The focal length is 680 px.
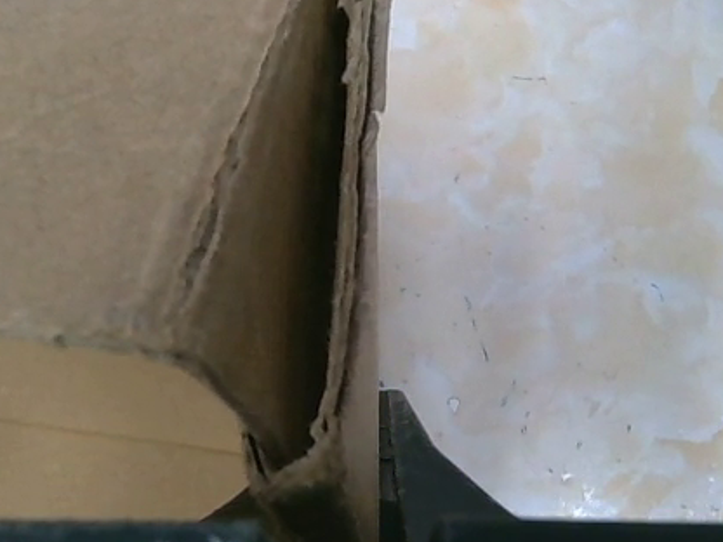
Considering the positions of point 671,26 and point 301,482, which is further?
point 671,26

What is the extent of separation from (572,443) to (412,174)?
4.47 inches

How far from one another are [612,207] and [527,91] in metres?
0.06

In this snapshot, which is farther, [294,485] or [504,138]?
[504,138]

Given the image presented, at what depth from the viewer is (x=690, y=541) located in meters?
0.03

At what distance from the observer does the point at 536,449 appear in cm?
22.9

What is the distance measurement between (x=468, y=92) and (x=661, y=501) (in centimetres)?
16.4

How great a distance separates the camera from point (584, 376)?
0.23 m

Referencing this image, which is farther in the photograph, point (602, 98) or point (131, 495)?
point (602, 98)

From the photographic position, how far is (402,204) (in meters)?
0.26

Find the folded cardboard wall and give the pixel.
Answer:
(329, 332)

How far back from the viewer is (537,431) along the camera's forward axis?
230 millimetres

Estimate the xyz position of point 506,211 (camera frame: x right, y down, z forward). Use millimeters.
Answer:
(54, -22, 252)

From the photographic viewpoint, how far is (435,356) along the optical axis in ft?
0.79

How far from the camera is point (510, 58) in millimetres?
268

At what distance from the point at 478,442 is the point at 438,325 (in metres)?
0.04

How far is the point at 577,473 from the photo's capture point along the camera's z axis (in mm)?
225

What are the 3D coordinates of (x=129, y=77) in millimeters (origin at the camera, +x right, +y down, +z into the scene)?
(-21, -17, 63)
